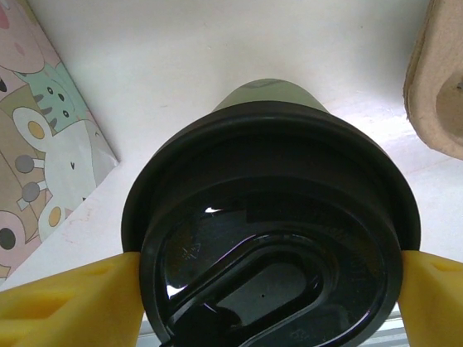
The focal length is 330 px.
Distance between end-effector fingertips and the black lid?
A: 9 mm
B: 5 mm
C: 16 mm
D: 29 mm
D
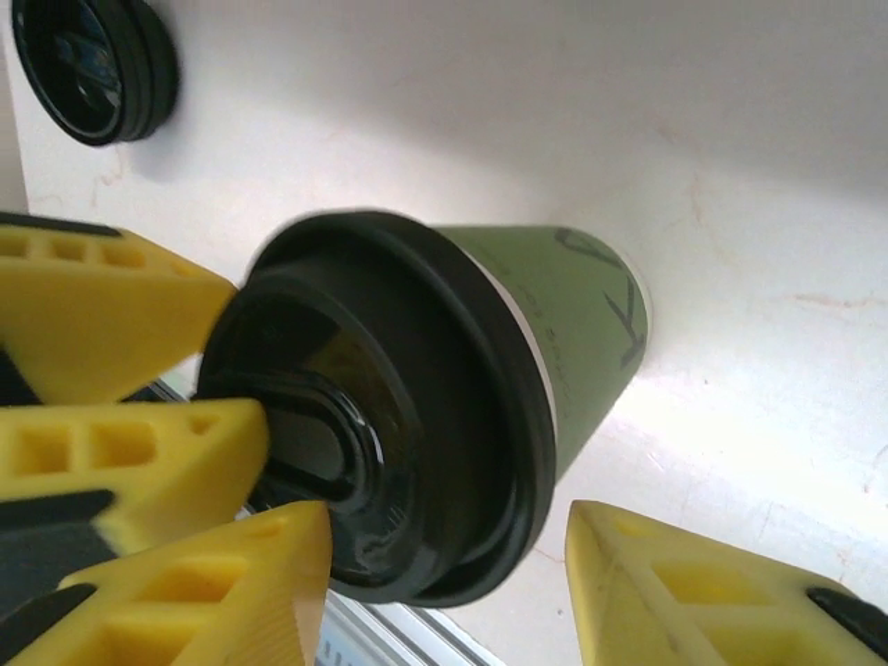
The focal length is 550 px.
Distance between end-effector fingertips and the black lid @ (x=383, y=357)?
A: 10 mm
B: 58 mm
C: 17 mm
D: 32 mm
D
